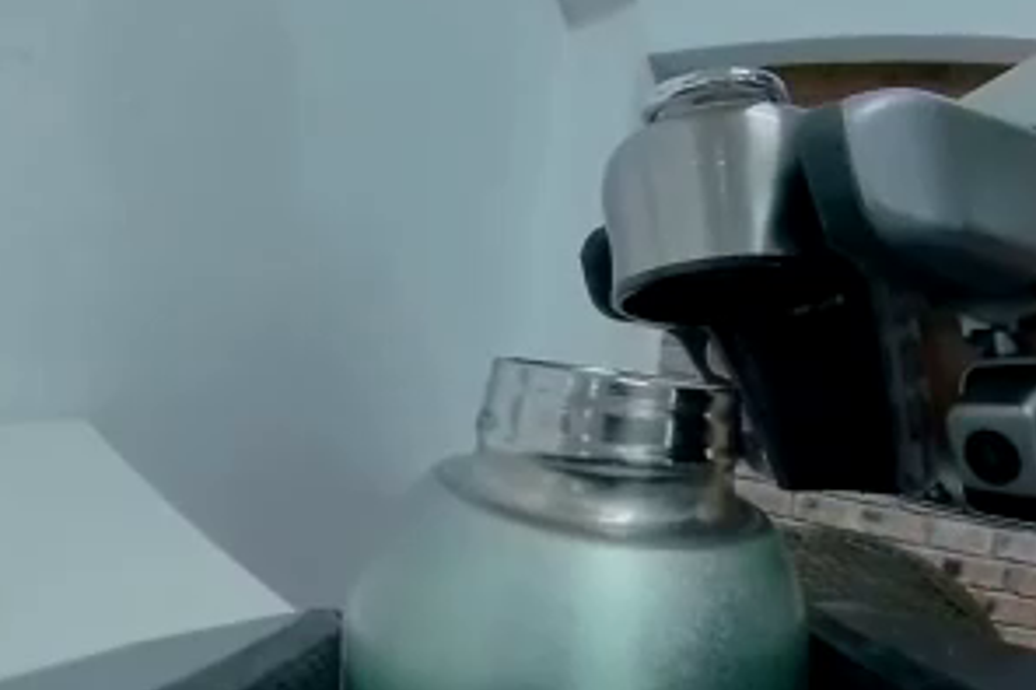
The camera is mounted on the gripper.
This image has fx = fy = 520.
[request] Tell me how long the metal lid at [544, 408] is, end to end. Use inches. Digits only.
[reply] 1.5
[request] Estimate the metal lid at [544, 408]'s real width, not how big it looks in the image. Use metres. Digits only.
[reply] 0.013
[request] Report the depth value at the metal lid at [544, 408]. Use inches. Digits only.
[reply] 3.0
